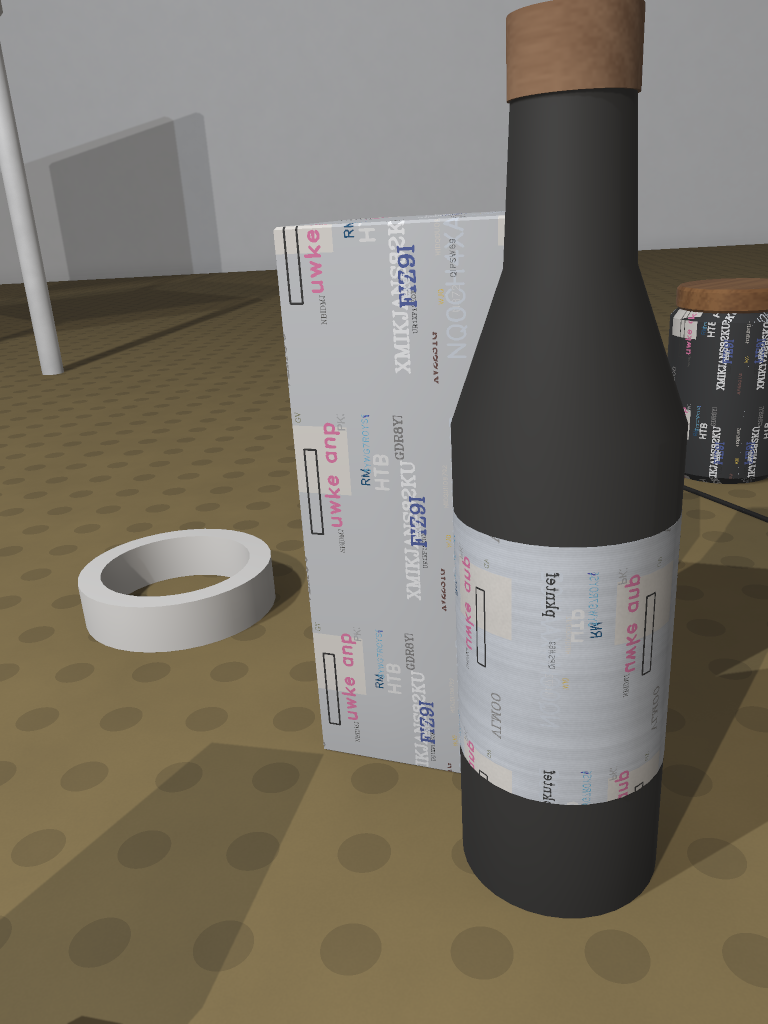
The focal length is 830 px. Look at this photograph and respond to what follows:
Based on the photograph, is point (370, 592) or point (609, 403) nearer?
point (609, 403)

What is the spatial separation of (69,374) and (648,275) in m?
1.362

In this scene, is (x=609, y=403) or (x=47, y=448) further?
(x=47, y=448)

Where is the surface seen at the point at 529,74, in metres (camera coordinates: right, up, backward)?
(0.031, 0.095, -0.179)

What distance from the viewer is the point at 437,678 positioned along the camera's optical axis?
11.26 inches

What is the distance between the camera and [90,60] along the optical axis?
262.7cm

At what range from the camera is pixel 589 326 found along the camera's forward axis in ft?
0.613

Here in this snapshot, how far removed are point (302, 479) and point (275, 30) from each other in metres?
2.733

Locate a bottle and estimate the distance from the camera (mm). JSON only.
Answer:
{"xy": [567, 491], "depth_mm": 191}

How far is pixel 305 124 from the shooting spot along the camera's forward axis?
2.642 metres

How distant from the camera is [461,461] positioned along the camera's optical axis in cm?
20.9

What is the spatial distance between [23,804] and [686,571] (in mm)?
334

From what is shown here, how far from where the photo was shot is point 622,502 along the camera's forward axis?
0.632 feet

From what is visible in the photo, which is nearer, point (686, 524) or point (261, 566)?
point (261, 566)

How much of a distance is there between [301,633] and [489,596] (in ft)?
0.676

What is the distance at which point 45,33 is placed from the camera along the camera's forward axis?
261.0 centimetres

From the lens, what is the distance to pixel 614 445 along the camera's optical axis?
0.188 meters

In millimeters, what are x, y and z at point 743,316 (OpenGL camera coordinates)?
(228, 124, -525)
